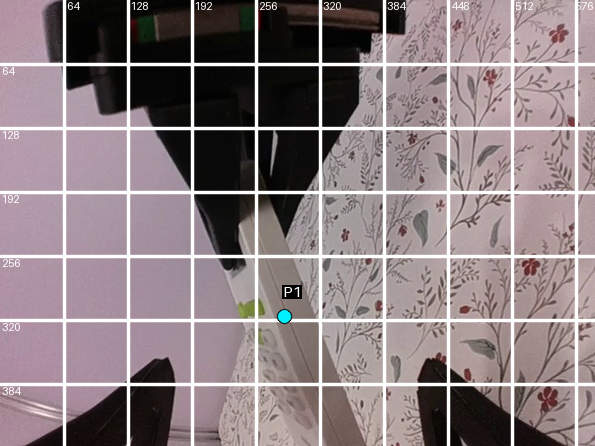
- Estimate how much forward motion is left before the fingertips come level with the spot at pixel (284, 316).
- Around 1.6 cm.
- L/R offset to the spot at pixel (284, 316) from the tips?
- 0.4 cm left.
